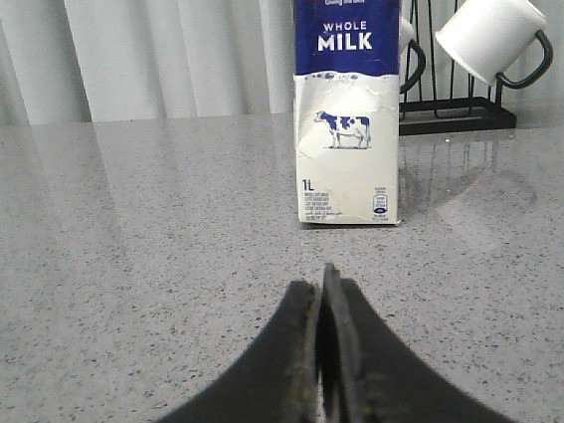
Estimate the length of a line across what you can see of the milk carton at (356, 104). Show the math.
True size ≈ 7.0 cm
Opposite edges: (294, 104), (398, 104)
Apparent size = 398 - 294 = 104 px
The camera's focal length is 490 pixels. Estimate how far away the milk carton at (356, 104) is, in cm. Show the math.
Depth = focal length · true size / apparent size = 490 · 7.0 / 104 = 33.0 cm
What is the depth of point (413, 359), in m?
0.080
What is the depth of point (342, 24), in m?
0.316
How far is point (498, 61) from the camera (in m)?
0.544
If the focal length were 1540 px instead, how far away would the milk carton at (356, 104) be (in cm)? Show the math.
Depth = focal length · true size / apparent size = 1540 · 7.0 / 104 = 103.7 cm
